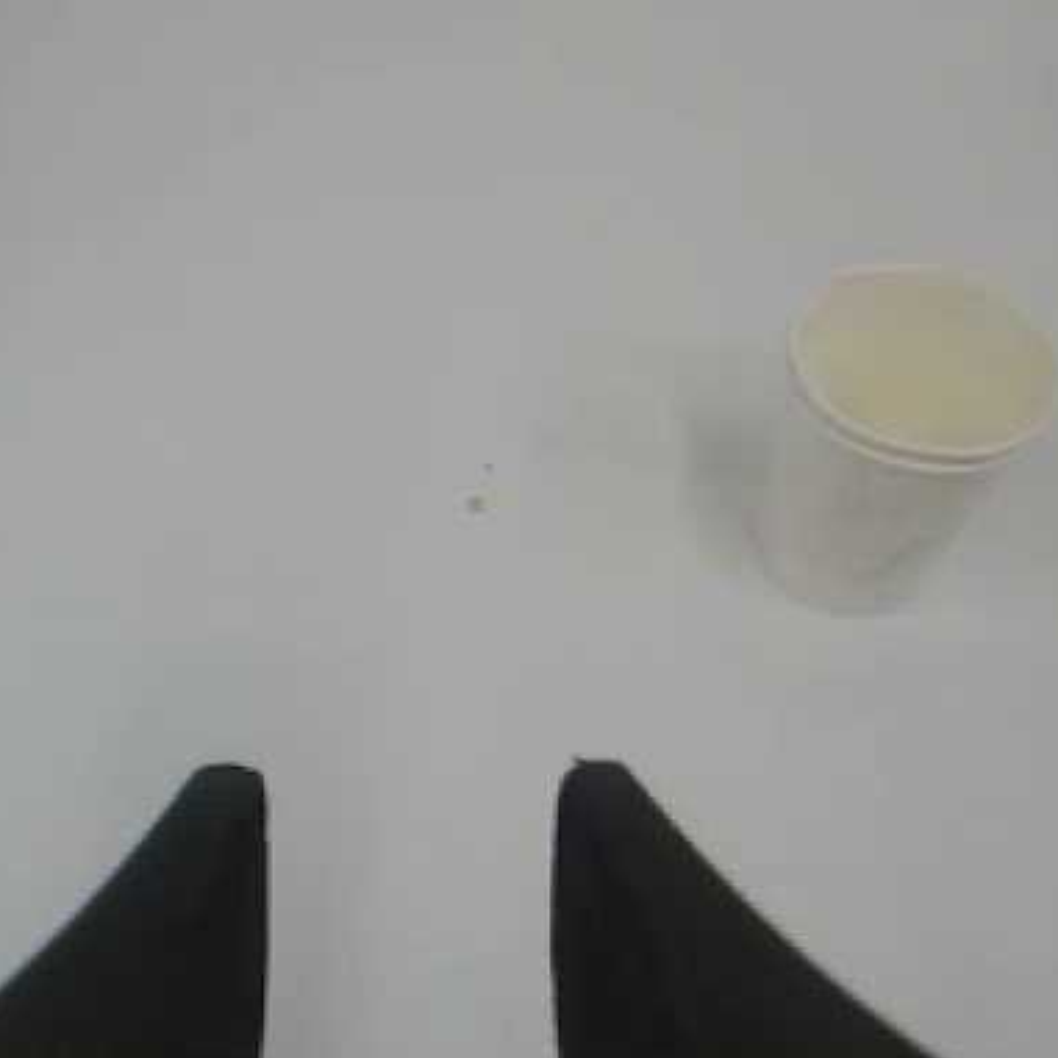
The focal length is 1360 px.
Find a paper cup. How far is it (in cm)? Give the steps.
Pixel: (920, 373)
Edge pixels: (772, 570), (987, 290)
Size in the image = sqrt((987 - 772)^2 + (570 - 290)^2) = 353 px
Real size ≈ 10.2 cm
Depth = focal length * real size / size in the image = 1360 * 10.2 / 353 = 39.3 cm
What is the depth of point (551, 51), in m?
0.608
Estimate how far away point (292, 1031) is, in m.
0.345
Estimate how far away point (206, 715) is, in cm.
40.2
